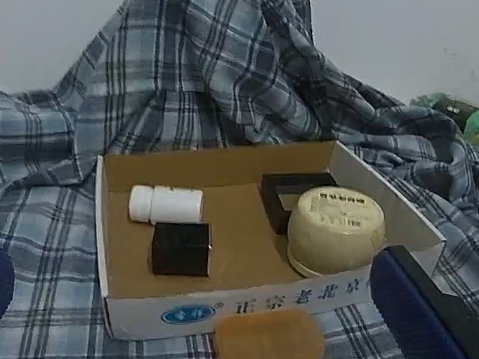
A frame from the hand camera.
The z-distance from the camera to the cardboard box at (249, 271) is 30.5 centimeters.
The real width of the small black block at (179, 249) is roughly 4.0 centimeters.
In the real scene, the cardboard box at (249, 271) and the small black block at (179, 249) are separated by 6.0 centimeters, point to point.
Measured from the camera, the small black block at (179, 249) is 28.6 centimeters away.
